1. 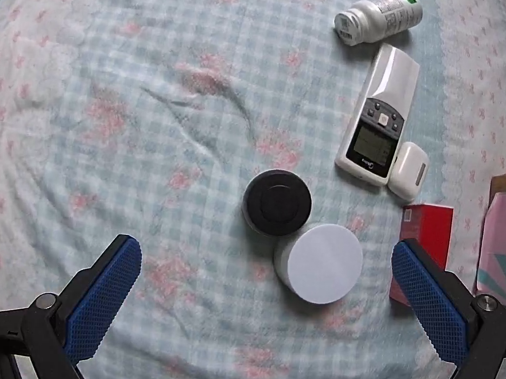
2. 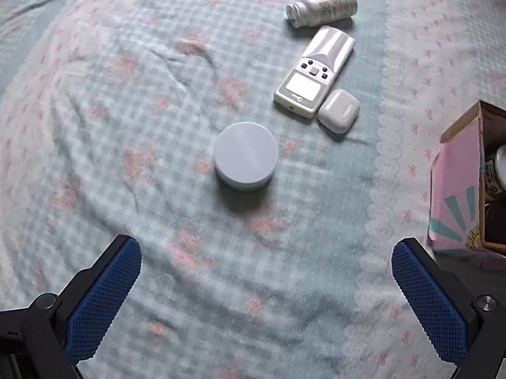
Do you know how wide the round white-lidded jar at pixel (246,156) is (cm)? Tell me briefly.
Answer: Looks like 6.8 centimetres.
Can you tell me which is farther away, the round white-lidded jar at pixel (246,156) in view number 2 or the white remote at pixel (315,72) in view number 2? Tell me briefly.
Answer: The white remote, I'd say.
